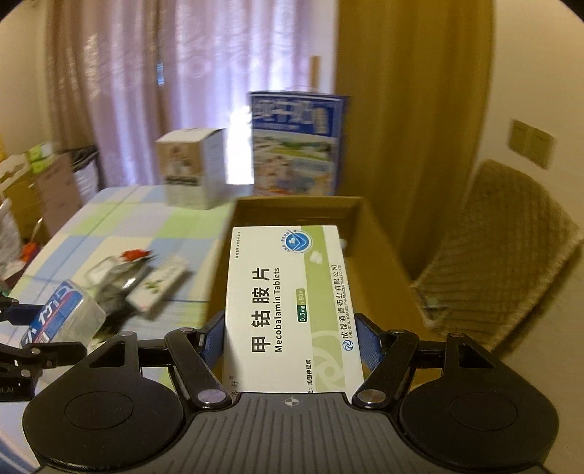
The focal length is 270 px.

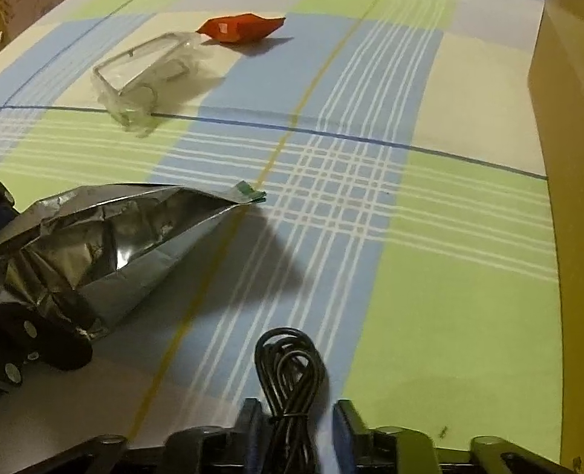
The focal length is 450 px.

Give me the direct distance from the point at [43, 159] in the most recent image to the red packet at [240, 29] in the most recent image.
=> Approx. 178 mm
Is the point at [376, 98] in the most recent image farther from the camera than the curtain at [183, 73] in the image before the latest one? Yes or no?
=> No
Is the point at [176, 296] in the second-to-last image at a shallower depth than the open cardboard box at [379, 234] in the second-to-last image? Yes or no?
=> No
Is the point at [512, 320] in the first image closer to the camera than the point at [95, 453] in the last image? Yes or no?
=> No
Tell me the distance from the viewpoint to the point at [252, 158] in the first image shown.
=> Approx. 654 mm
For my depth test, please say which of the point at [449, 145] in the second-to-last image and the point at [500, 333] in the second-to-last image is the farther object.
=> The point at [449, 145] in the second-to-last image
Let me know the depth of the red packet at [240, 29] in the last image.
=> Approx. 332 mm
